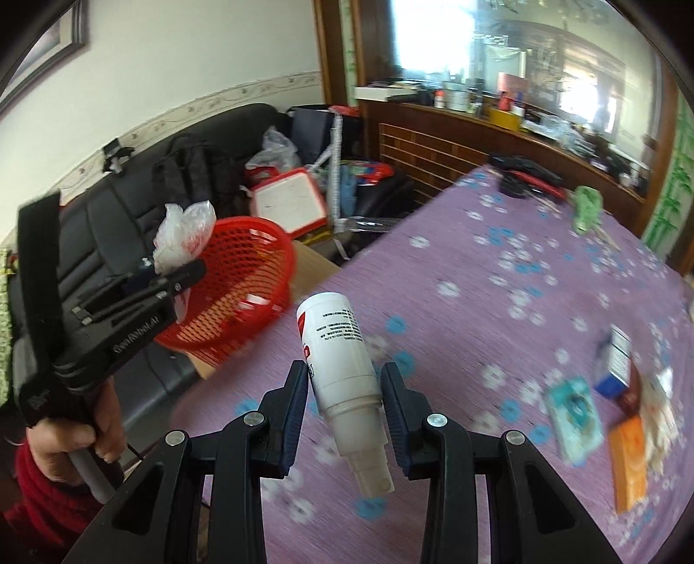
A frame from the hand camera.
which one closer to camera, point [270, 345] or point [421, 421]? Point [421, 421]
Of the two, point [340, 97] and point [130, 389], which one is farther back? Point [340, 97]
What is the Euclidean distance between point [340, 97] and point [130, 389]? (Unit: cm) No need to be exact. 159 cm
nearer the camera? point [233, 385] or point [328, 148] Point [233, 385]
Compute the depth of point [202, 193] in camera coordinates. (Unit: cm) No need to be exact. 69 cm
